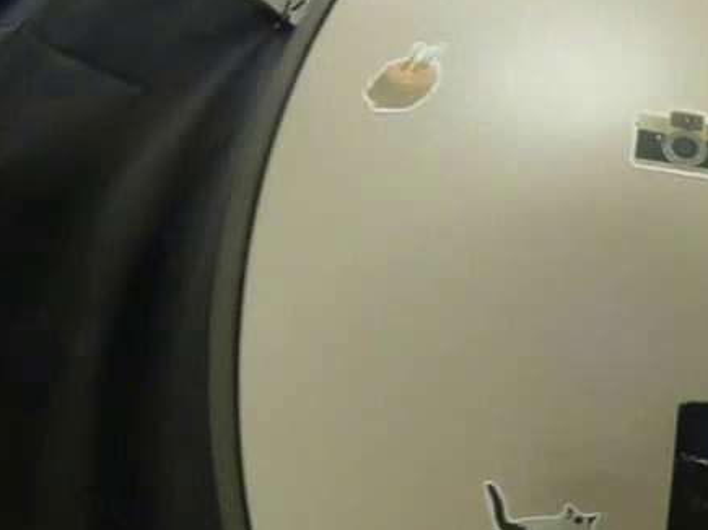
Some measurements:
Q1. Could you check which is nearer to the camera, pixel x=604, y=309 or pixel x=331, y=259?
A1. pixel x=604, y=309

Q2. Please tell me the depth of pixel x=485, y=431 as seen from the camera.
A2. roughly 201mm

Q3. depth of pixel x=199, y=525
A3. roughly 706mm

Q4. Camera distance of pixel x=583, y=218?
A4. roughly 204mm

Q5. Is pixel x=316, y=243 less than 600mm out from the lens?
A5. yes

